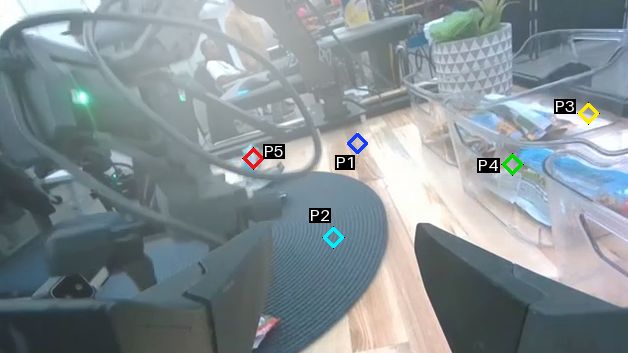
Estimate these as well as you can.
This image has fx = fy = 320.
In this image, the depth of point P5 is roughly 66cm.
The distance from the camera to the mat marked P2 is 37cm.
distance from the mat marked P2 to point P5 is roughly 34cm
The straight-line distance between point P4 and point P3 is 22cm.
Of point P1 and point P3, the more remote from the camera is point P1.
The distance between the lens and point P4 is 34cm.
